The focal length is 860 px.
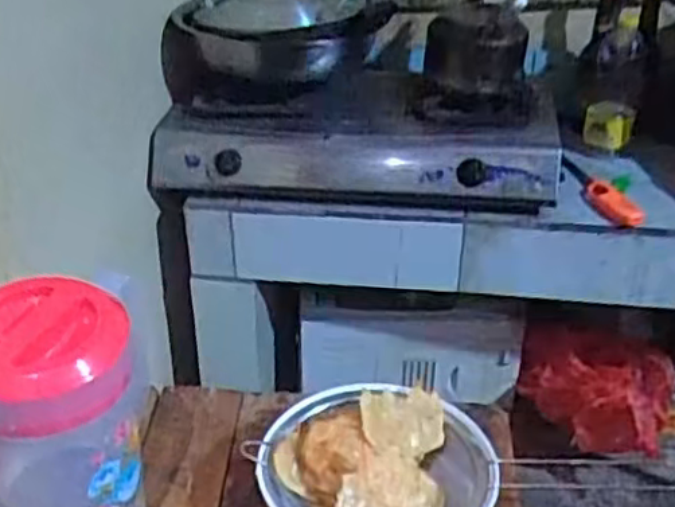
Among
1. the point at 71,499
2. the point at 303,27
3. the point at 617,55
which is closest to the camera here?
the point at 71,499

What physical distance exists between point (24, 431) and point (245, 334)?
1.267 meters

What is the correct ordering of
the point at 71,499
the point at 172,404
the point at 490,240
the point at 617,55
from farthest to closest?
1. the point at 617,55
2. the point at 490,240
3. the point at 172,404
4. the point at 71,499

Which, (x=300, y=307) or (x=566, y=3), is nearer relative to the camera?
(x=300, y=307)

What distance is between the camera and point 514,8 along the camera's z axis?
1.877m

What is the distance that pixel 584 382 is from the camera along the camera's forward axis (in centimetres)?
182.3

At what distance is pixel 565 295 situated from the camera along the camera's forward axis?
163.4 cm

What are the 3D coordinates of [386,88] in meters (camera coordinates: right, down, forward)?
(0.101, -0.346, 1.811)

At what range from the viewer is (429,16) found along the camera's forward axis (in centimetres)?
214.9

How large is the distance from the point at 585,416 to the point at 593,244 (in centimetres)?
48.4

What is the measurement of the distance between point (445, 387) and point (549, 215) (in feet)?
1.756

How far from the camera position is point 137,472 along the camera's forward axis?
67.1 cm

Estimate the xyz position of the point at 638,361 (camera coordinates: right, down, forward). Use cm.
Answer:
(63.1, 22.8, 187.9)

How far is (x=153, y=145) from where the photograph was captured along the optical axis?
171.6cm

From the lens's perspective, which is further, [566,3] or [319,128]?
[566,3]

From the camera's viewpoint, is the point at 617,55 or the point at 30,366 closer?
the point at 30,366

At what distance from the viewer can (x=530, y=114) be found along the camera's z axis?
6.234 feet

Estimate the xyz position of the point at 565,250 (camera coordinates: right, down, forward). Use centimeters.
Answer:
(41.0, -0.5, 159.9)

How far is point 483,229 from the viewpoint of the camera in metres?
1.605

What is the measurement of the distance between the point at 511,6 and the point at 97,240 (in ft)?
3.324

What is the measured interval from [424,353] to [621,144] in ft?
1.984

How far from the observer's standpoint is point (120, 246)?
1740 millimetres

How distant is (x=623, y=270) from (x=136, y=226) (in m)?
0.944
